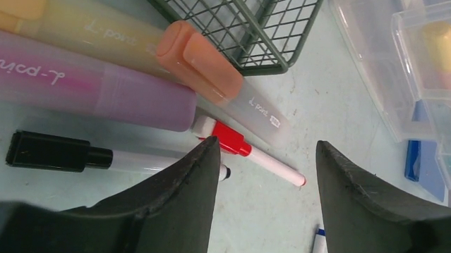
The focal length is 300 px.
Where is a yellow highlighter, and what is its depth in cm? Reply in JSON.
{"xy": [21, 5], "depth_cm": 10.1}
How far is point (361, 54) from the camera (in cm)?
31.5
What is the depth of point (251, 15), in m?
0.14
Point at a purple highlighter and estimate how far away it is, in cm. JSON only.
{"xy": [29, 72], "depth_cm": 10.3}
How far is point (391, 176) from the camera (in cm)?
40.5
